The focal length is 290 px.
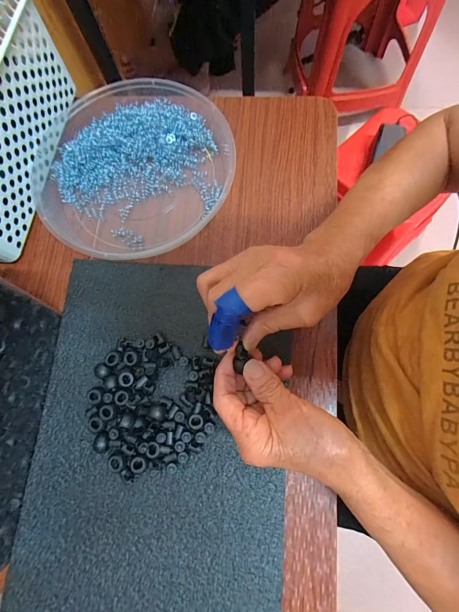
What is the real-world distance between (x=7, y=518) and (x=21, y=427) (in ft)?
0.28

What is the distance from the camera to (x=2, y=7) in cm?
33.5

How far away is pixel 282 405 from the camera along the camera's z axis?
211mm

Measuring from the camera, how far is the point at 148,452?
275mm

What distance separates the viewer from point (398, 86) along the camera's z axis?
0.85 m

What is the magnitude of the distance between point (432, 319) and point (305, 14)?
116.9 cm

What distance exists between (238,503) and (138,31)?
47.19 inches

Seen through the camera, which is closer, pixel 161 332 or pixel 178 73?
pixel 161 332

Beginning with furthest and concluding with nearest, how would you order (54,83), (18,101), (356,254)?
(54,83), (18,101), (356,254)

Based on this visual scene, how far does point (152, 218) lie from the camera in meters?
0.36

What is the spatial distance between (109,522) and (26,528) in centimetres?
8.3

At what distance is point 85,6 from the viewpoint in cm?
61.1

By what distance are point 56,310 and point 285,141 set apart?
34.3cm

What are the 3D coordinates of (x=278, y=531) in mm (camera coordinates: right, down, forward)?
(44, 201, 260)

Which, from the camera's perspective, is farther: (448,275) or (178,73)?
(178,73)

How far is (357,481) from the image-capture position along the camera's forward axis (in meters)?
0.20

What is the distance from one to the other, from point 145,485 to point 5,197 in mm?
333

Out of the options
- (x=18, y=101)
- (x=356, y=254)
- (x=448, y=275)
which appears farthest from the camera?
(x=18, y=101)

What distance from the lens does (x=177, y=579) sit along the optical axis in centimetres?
25.8

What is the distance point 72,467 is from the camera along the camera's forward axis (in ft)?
0.95

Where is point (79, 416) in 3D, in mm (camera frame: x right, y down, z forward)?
(-153, 113, 298)

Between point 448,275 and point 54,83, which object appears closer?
point 448,275

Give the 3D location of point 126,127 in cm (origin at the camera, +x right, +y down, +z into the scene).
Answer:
(-12.8, -22.2, 36.3)
